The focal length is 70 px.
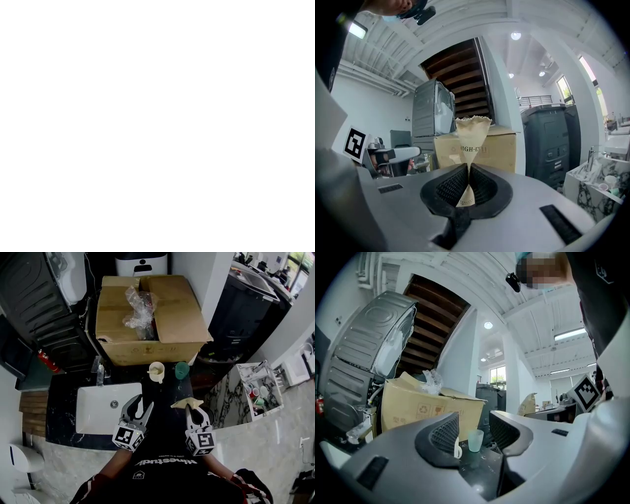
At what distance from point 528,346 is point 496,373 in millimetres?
2871

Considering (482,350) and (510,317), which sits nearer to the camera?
(510,317)

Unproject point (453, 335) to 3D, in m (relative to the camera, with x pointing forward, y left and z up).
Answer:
(1.596, 0.481, 0.972)

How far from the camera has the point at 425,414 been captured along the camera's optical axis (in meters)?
0.259

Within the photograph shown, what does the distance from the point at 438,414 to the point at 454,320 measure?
5.410 feet

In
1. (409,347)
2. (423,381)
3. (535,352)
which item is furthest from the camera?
(535,352)

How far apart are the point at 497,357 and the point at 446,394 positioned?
16.496ft

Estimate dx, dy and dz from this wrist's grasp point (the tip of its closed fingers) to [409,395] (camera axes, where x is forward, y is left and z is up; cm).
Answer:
(12.1, 25.5, -1.6)

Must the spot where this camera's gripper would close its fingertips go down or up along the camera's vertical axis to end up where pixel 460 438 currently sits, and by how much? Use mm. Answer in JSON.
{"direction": "down", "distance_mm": 299}

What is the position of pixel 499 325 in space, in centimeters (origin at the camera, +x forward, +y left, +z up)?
(138.7, -57.5, 112.5)

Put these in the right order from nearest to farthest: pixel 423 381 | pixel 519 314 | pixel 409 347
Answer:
1. pixel 423 381
2. pixel 519 314
3. pixel 409 347

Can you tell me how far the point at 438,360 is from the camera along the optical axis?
1775 millimetres

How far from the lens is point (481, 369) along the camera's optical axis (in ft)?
18.289

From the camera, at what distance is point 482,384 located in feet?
3.295

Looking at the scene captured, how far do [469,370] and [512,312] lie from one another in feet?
5.152

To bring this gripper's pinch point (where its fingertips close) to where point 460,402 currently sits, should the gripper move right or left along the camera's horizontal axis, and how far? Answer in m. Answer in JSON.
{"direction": "left", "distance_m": 0.071}

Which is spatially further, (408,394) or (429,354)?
(429,354)

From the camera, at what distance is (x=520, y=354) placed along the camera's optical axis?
2298 mm

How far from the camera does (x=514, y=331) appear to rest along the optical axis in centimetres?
172.5

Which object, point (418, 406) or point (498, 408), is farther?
point (498, 408)

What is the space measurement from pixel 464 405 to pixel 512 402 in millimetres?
1071

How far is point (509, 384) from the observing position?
126.0 cm

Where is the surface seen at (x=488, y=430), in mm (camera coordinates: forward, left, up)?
(892, -216, -751)

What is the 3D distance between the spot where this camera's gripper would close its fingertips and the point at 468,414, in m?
0.320

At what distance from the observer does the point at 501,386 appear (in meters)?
4.460

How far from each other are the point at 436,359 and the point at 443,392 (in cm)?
159.7

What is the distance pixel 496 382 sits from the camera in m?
4.694
